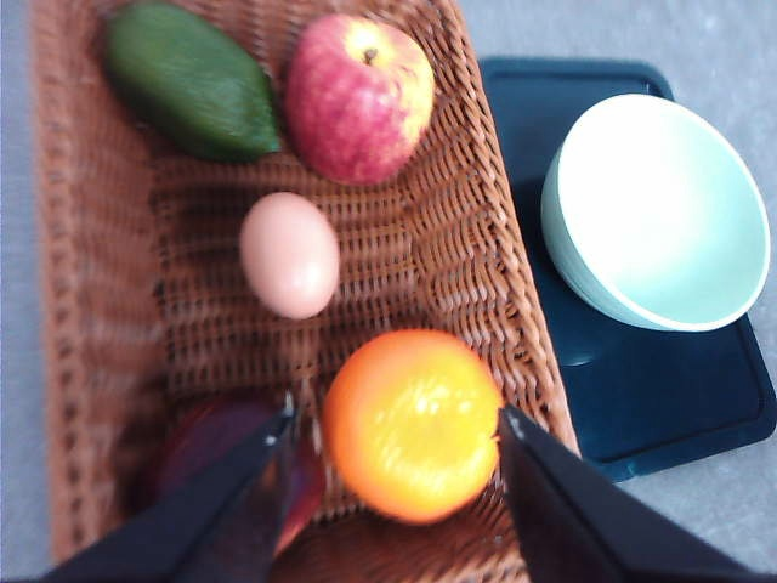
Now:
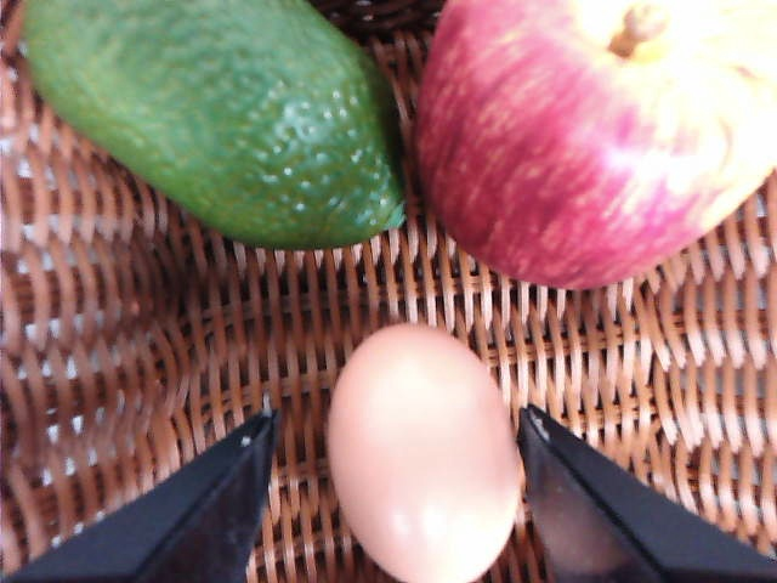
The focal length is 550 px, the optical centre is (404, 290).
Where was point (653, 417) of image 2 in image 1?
[415, 270]
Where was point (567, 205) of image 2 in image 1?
[346, 111]
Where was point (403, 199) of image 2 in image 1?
[279, 135]
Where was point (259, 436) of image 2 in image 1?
on the gripper
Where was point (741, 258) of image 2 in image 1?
[439, 176]
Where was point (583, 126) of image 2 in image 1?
[348, 79]
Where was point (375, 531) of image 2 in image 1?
[267, 274]
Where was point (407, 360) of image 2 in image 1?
[282, 198]
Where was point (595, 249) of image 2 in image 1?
[360, 135]
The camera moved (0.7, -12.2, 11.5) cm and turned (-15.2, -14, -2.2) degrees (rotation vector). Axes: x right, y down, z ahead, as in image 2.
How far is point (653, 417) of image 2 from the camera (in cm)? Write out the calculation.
In image 1: (415, 270)
Lens distortion: small
Corrected for the turn = (415, 270) rotated by (15.2, 14, 2.2) degrees = (561, 118)
Shift in y = 118 - 417 = -299 px
Pixels from centre = 118 - 290 = -172 px
Depth = (focal length × move down - pixels from centre × move ahead) / shift = (550 × (-12.2) - (-172) × 11.5) / (-299) = (-6710 - (-1978)) / (-299) = -4732 / (-299) = 15.8 cm
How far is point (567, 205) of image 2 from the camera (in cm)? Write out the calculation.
In image 1: (346, 111)
Lens distortion: small
Corrected for the turn = (346, 111) rotated by (15.2, 14, 2.2) degrees = (494, -72)
Shift in y = -72 - 205 = -277 px
Pixels from centre = -72 - 290 = -362 px
Depth = (focal length × move down - pixels from centre × move ahead) / shift = (550 × (-12.2) - (-362) × 11.5) / (-277) = (-6710 - (-4163)) / (-277) = -2547 / (-277) = 9.2 cm
